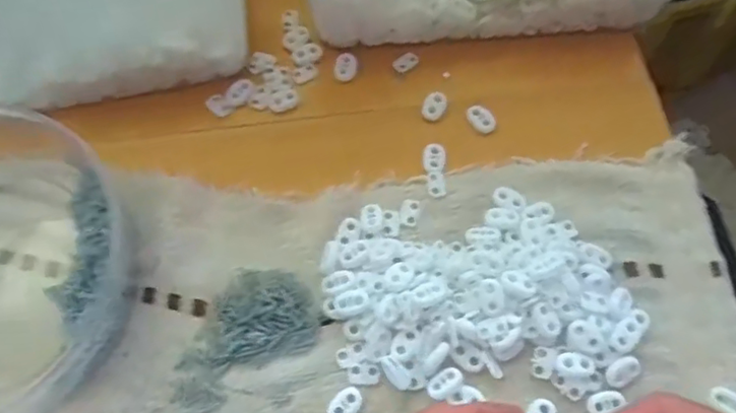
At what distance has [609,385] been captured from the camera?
1.184 feet

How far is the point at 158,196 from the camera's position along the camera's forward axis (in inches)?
15.95

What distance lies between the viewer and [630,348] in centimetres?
36.5

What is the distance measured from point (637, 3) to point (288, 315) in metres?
0.328

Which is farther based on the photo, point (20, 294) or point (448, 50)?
point (448, 50)

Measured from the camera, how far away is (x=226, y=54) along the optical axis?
42.2cm

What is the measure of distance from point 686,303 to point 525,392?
11.9 centimetres

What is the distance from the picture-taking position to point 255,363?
368 millimetres

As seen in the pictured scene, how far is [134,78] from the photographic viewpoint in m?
0.422

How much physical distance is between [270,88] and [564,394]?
11.17 inches

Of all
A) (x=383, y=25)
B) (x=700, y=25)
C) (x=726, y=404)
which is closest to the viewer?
(x=726, y=404)

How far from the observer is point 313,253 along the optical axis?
0.395 m

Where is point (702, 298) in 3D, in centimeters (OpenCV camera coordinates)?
(21.1, 5.8, 38.6)

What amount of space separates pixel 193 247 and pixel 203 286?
2.9 centimetres

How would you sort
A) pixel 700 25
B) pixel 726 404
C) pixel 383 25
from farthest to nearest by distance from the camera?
pixel 700 25, pixel 383 25, pixel 726 404

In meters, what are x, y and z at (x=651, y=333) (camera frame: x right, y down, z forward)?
(0.174, 0.078, 0.377)

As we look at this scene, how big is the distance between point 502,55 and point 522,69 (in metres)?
0.018

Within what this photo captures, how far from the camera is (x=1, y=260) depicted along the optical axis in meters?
0.393

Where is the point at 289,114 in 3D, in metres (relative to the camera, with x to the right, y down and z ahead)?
(-0.057, -0.067, 0.441)

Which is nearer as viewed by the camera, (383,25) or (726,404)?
(726,404)

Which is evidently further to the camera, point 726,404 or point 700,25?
point 700,25

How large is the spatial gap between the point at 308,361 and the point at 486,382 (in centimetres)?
10.8

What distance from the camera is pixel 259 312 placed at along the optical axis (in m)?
0.373
